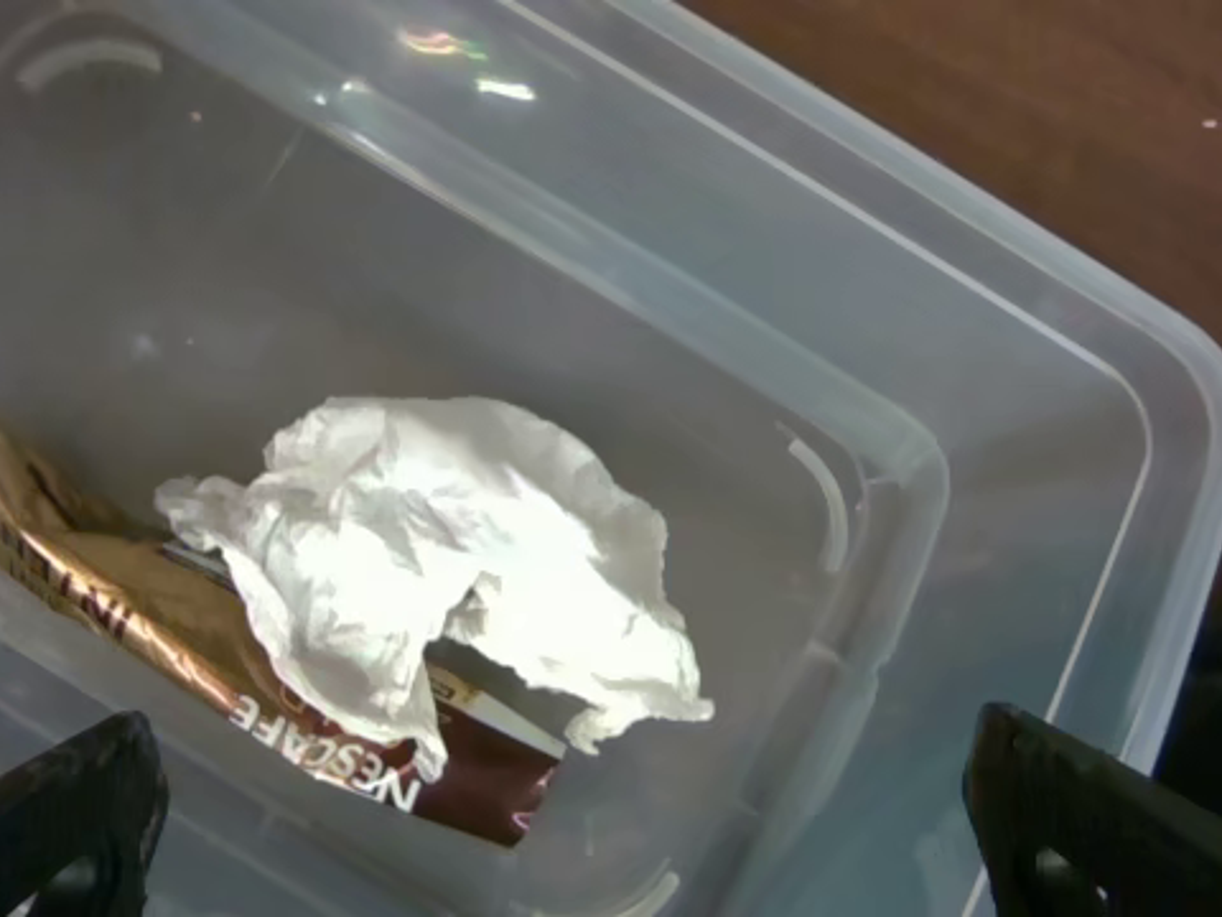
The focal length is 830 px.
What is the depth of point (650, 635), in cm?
17.7
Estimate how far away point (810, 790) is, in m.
0.220
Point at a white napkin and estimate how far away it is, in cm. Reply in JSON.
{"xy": [431, 520], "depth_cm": 17.1}
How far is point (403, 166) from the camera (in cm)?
24.5
